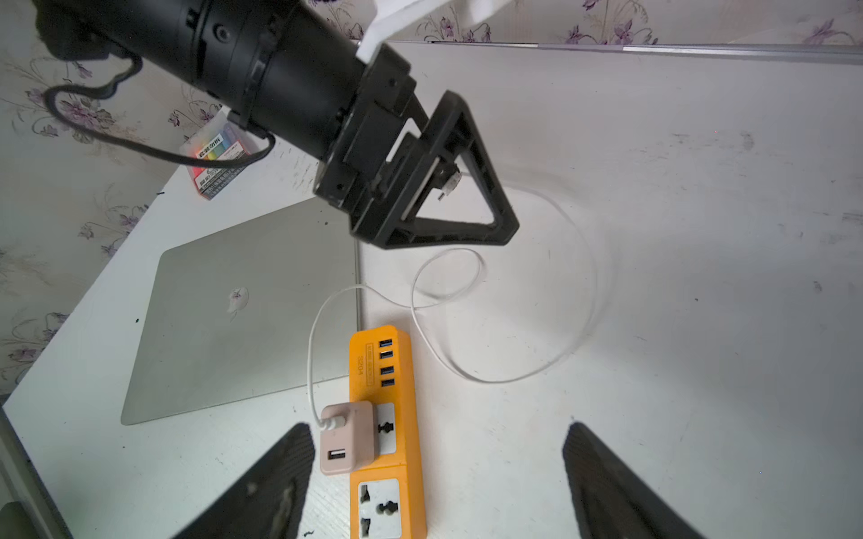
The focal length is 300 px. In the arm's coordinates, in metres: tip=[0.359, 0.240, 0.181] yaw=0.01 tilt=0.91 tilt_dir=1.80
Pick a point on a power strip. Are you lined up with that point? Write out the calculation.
Power strip: pixel (401, 372)
Where the gripper would land if lowered vertically: (490, 424)
Error right in the picture ~ -0.073 m
Error up in the picture ~ 0.038 m
Picture right, in the arm's axes = (cos(yaw), sin(yaw)) = (cos(0.01), sin(0.01)) = (1.000, 0.010)
Picture up, in the arm's axes = (-sin(yaw), cos(yaw)) = (-0.010, 1.000)
Move = error right * picture right + error up * picture up = -0.073 * (1.000, 0.010) + 0.038 * (-0.010, 1.000) = (-0.073, 0.037) m
Target = tip + move = (0.359, 0.240) + (-0.073, 0.037) = (0.286, 0.277) m
Distance to move = sqrt((-0.073)**2 + 0.037**2) = 0.082 m
Lined up (within 0.02 m)? 0.082 >= 0.02, so no
